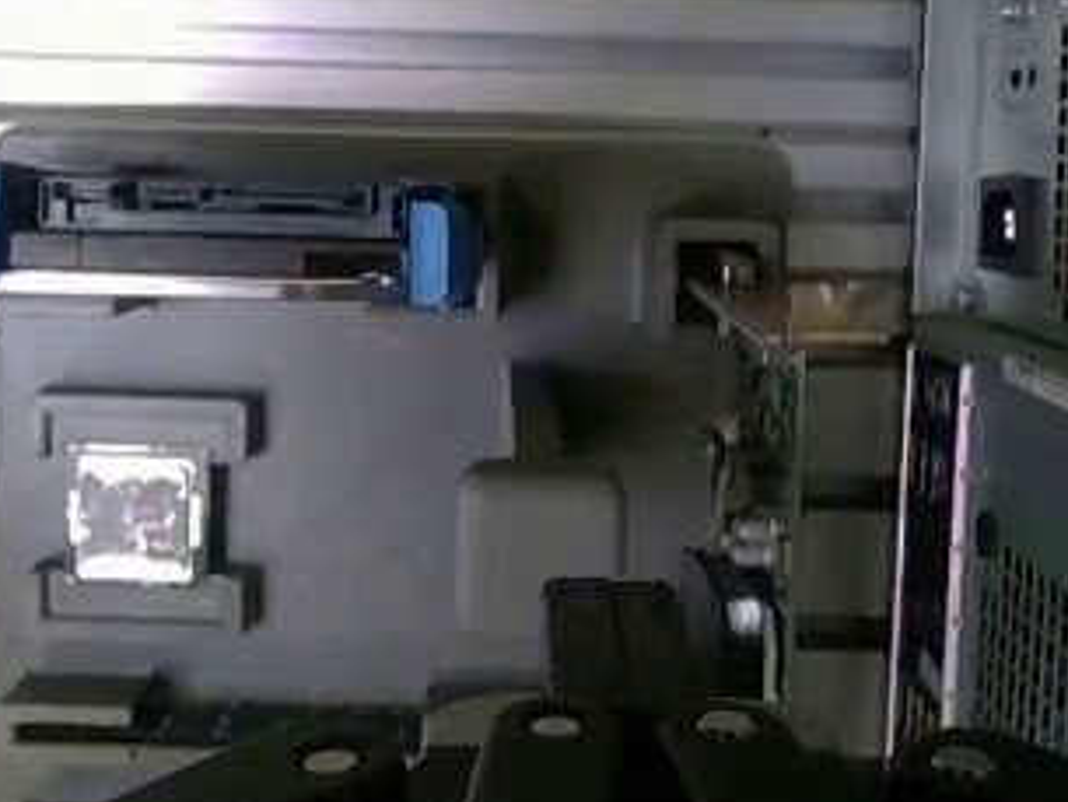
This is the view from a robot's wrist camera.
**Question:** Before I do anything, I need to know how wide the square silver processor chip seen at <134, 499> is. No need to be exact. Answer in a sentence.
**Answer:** The real width of the square silver processor chip seen at <134, 499> is roughly 0.04 metres.

